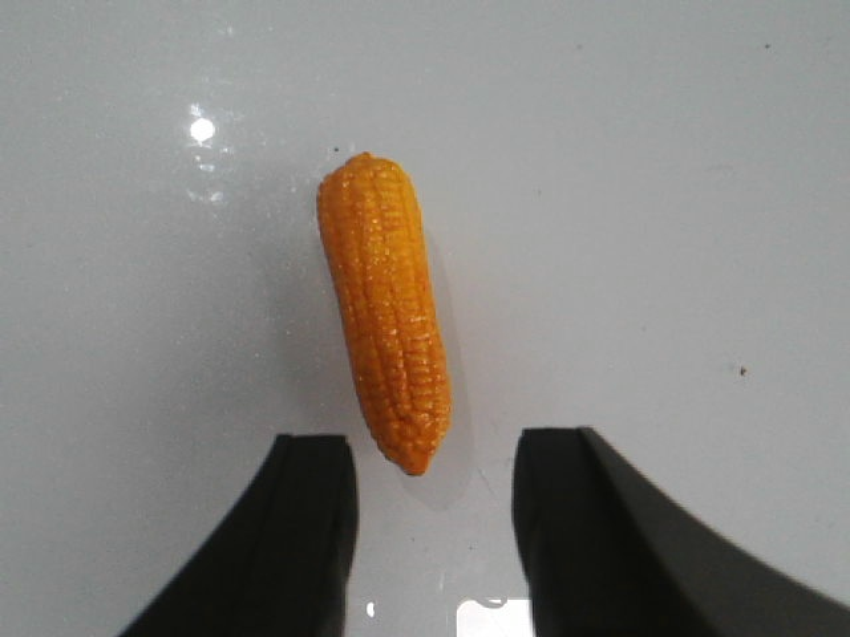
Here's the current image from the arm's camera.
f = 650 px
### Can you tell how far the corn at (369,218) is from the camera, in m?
roughly 0.265 m

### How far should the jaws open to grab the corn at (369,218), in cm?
roughly 3.7 cm

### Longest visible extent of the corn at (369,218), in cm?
roughly 13.3 cm

